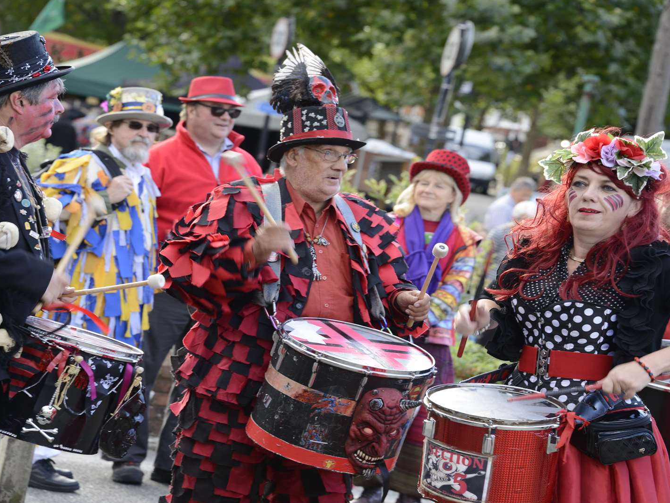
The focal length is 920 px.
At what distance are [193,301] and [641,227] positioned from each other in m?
1.65

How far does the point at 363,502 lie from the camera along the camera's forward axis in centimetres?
504

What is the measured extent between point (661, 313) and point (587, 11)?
10.4 metres

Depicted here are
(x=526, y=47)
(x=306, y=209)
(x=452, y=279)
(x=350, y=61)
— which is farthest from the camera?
(x=350, y=61)

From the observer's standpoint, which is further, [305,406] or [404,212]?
[404,212]

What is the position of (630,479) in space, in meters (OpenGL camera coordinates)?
(1.00, -0.77, -3.15)

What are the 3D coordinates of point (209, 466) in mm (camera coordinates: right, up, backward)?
(-473, -808, -3454)

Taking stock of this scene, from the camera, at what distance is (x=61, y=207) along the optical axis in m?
3.59

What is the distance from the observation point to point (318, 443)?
308cm

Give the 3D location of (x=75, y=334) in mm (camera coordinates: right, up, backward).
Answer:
(-983, -316, -3452)

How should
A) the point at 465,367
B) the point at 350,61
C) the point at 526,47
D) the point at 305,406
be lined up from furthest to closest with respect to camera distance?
the point at 350,61 → the point at 526,47 → the point at 465,367 → the point at 305,406

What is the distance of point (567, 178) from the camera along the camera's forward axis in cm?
352

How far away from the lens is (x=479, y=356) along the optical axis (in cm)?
742

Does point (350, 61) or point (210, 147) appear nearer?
point (210, 147)

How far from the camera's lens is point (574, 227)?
342 centimetres

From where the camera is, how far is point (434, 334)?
507cm

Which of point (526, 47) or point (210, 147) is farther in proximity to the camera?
point (526, 47)

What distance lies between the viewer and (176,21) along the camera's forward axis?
1417 cm

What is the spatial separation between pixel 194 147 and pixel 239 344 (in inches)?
101

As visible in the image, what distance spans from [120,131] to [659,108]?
23.9ft

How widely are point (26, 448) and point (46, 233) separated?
1.14 metres

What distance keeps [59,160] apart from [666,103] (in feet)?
30.4

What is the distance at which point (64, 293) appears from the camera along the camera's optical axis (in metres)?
3.39
